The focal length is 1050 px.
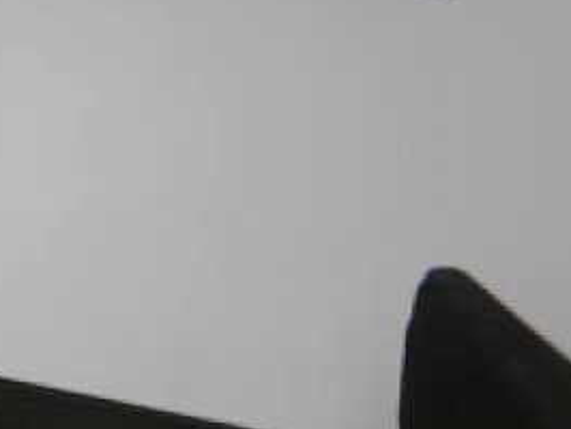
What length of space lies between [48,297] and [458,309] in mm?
266

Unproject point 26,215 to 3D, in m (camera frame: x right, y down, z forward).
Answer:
(-0.091, 0.001, 0.364)

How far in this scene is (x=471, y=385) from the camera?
10.3 cm

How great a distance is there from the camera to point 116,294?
359 mm

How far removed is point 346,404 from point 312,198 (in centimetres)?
7.1

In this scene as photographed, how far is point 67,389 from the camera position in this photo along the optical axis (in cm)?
34.9

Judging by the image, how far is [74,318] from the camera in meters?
0.355

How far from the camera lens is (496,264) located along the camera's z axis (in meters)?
0.369

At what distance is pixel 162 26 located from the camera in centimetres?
38.8

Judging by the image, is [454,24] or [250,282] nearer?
[250,282]

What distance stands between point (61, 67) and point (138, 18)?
1.37 inches

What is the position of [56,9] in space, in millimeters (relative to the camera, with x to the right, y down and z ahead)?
(-86, -77, 388)

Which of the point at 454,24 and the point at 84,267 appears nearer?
the point at 84,267

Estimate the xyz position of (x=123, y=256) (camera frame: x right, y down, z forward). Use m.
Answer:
(-0.056, 0.015, 0.362)

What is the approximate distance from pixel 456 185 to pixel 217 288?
9.1 centimetres

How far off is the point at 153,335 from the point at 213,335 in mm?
20

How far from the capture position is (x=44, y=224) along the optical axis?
0.364m

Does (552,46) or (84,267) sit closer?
(84,267)

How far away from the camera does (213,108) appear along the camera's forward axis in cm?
38.0

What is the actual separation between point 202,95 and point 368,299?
9.4 centimetres

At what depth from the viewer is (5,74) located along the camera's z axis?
1.243ft
